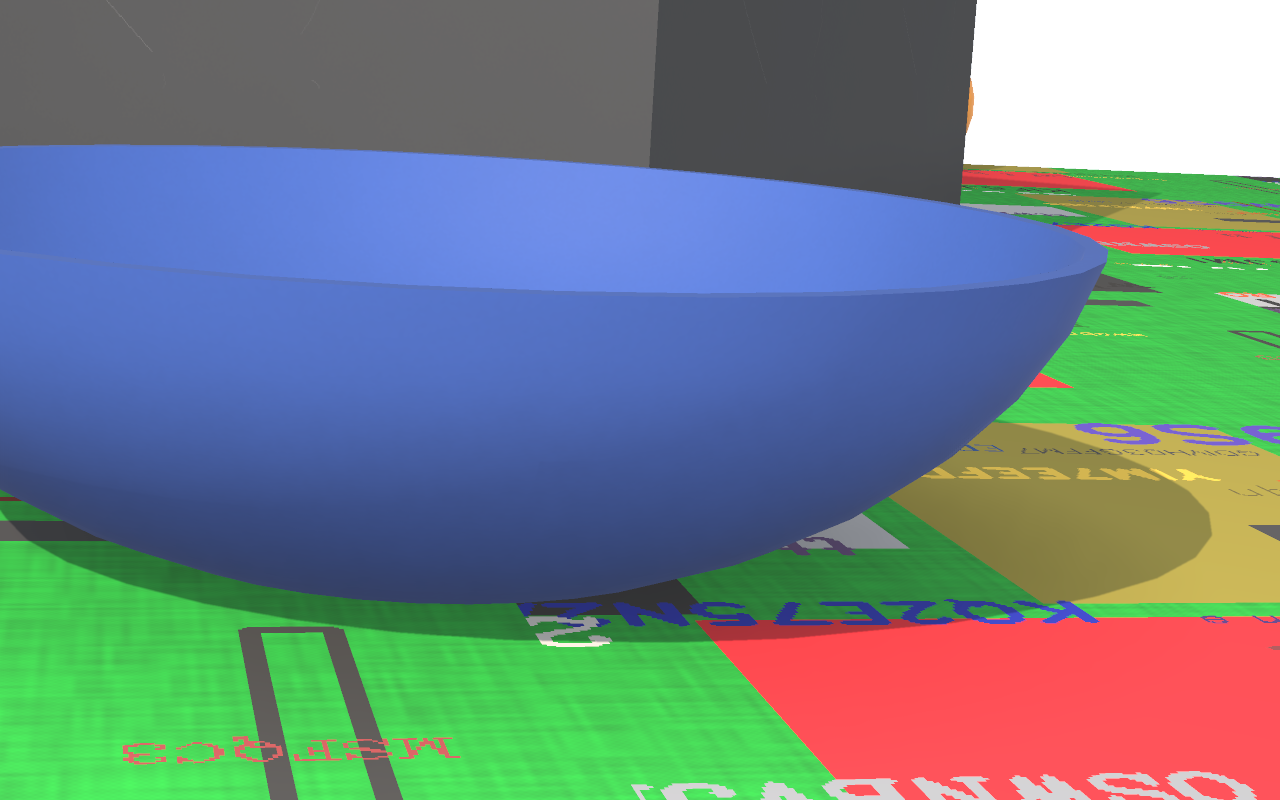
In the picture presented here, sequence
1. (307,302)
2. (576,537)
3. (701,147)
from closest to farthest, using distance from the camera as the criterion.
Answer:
1. (307,302)
2. (576,537)
3. (701,147)

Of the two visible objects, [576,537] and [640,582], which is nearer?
[576,537]

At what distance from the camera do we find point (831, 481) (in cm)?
26.1

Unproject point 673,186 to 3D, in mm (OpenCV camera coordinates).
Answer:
(6, -37, 392)

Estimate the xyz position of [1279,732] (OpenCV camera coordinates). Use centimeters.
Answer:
(7.1, 3.7, 25.0)

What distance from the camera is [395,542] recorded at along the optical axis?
0.823 ft

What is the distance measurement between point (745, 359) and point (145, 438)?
64 mm

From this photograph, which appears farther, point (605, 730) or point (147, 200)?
point (147, 200)

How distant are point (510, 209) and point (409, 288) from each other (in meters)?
0.175

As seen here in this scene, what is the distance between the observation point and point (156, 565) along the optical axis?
0.956 feet

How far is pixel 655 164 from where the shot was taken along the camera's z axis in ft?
1.587

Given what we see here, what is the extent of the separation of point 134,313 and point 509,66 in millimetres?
269

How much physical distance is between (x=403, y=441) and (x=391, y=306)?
0.056 feet

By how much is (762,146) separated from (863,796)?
34.5 centimetres

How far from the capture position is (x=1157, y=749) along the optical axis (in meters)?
0.241

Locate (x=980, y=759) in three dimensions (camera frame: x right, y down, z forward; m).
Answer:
(0.035, 0.037, 0.235)

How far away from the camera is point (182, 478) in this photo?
0.244 metres

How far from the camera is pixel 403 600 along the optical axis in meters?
0.279

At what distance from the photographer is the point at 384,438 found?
23.4cm

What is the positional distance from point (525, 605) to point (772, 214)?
0.120 m

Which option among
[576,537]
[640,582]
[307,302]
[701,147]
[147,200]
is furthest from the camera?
[701,147]

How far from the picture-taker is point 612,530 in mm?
253
